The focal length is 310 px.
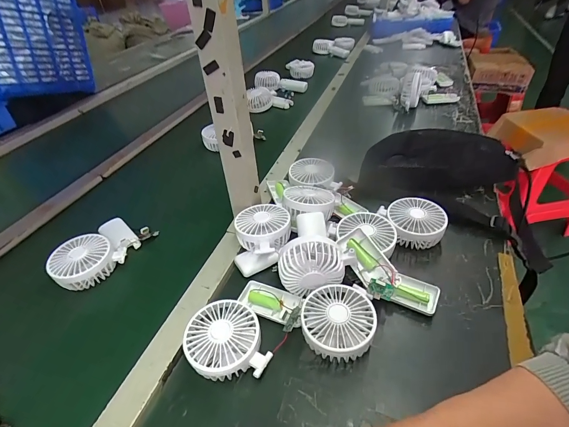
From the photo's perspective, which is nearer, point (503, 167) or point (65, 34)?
point (503, 167)

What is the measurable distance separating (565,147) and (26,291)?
5.435ft

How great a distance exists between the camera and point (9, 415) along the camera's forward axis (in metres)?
0.35

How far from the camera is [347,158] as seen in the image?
0.83 m

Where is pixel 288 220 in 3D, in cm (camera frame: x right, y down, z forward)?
(0.6, 1.1, 47.8)

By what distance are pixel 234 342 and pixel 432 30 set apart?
1.70m

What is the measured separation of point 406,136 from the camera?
62.8 cm

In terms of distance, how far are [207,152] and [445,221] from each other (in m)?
0.55

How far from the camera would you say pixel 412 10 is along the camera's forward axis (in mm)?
1451

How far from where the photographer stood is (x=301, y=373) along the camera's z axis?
14.27 inches

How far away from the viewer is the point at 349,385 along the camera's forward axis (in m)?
0.35

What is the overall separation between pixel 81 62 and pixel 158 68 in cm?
23.8

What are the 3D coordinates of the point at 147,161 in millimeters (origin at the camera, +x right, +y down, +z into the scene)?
(-322, -123, 735)

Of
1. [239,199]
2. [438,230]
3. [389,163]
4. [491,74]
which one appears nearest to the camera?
[438,230]

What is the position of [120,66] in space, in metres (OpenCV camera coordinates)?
(-0.698, -0.623, 1.326)

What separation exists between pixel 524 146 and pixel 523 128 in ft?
0.27

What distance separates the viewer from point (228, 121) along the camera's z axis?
42.9cm

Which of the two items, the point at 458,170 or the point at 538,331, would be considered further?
the point at 538,331

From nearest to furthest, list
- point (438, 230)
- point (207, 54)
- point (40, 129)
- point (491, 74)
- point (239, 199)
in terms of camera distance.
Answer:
point (207, 54), point (438, 230), point (239, 199), point (40, 129), point (491, 74)

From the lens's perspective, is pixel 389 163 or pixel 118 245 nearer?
pixel 118 245

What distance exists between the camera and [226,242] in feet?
1.69

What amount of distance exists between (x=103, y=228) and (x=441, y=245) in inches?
22.27

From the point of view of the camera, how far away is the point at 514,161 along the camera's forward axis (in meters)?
0.56
